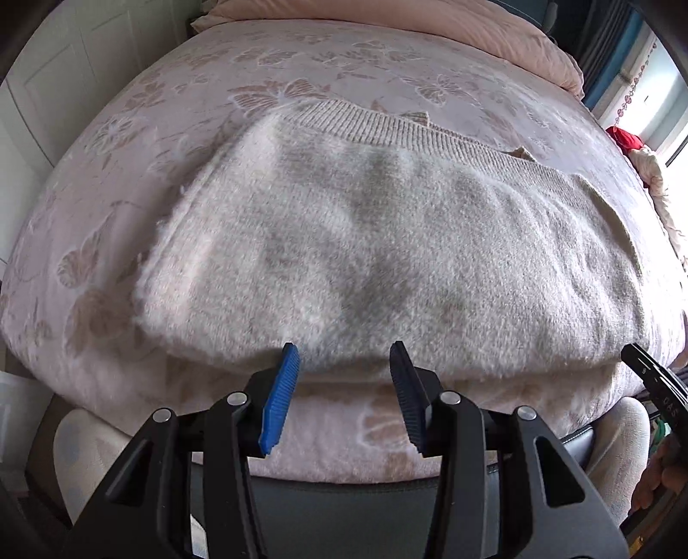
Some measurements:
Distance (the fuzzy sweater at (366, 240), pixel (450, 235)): 2.2 inches
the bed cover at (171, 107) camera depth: 10.0 inches
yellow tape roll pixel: not in this picture
